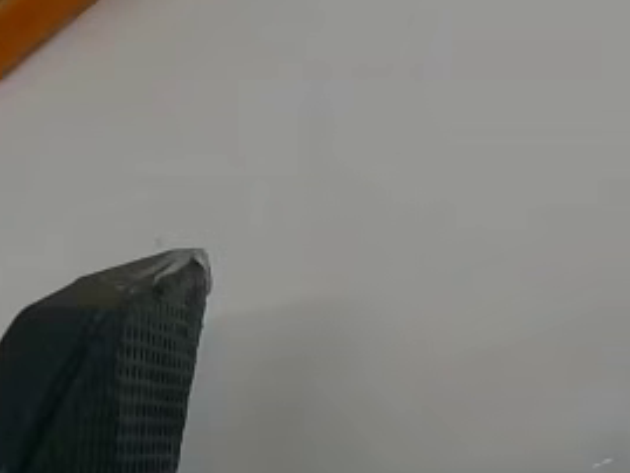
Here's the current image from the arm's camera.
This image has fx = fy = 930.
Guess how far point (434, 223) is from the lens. 125 millimetres
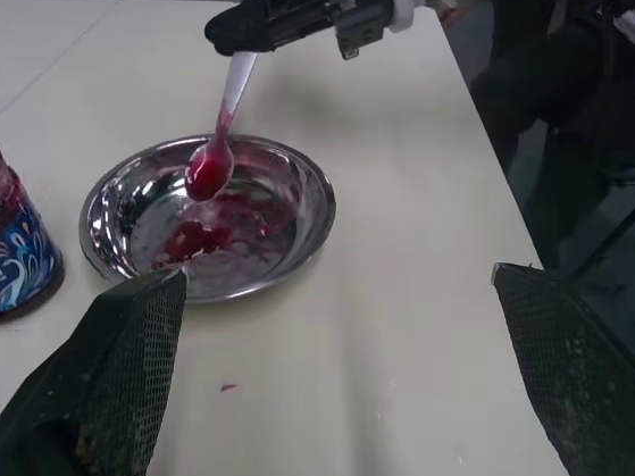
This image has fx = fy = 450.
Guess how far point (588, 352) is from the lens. 70 millimetres
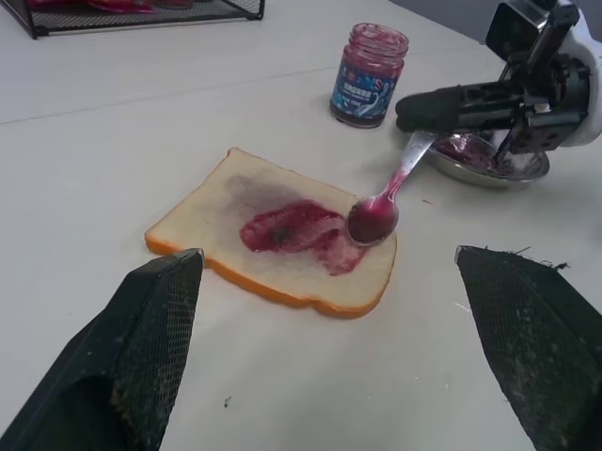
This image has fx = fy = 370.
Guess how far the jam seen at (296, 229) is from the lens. 226 millimetres
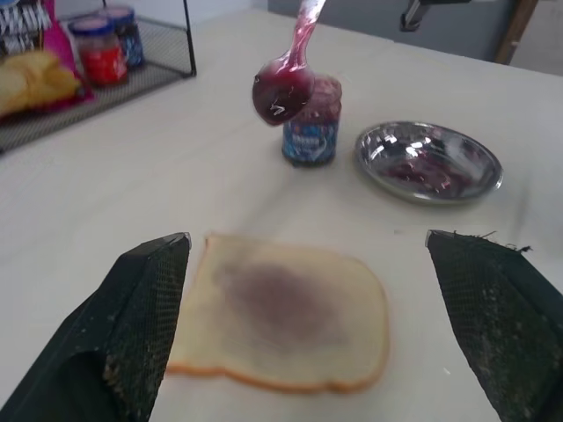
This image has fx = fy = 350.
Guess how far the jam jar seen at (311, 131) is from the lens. 328 millimetres
